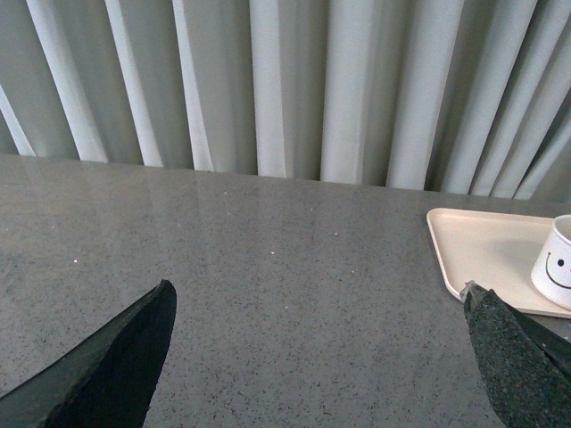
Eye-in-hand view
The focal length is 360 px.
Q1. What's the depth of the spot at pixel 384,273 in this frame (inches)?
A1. 18.5 inches

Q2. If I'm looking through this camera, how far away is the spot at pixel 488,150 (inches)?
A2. 24.3 inches

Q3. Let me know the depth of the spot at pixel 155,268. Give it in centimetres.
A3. 47.3 centimetres

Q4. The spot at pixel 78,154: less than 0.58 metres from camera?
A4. no

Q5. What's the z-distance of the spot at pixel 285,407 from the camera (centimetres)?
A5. 31.3 centimetres

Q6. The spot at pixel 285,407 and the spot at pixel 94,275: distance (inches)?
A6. 12.0 inches

